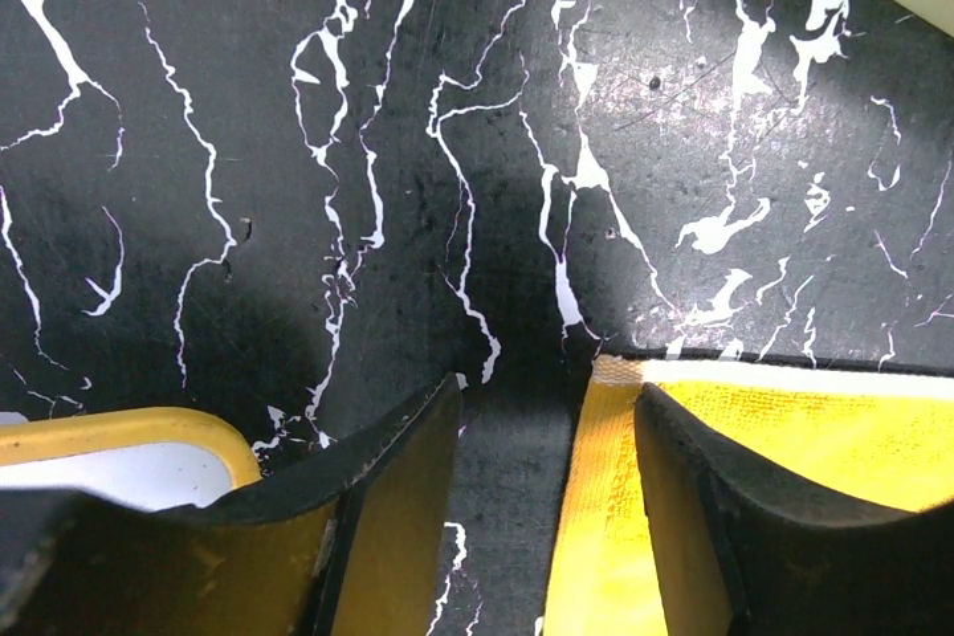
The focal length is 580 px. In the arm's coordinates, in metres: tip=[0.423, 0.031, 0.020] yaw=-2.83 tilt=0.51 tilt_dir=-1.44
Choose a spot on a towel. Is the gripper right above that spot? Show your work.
Towel: at (906, 440)
Going straight down, the gripper lands at: (543, 389)
Gap right in the image ≈ 0.107 m
Gap up in the image ≈ -0.022 m
Image right, in the arm's axes = (cos(yaw), sin(yaw)) = (cos(-2.83), sin(-2.83)) = (-0.952, -0.307)
Image up, in the arm's axes = (-sin(yaw), cos(yaw)) = (0.307, -0.952)
Move = gap right * image right + gap up * image up = 0.107 * (-0.952, -0.307) + (-0.022) * (0.307, -0.952) = (-0.109, -0.012) m
Goal = tip + move = (0.423, 0.031) + (-0.109, -0.012) = (0.314, 0.019) m
Length of the move = sqrt((-0.109)^2 + (-0.012)^2) = 0.110 m
Lined up (within 0.02 m)? 0.110 >= 0.02, so no
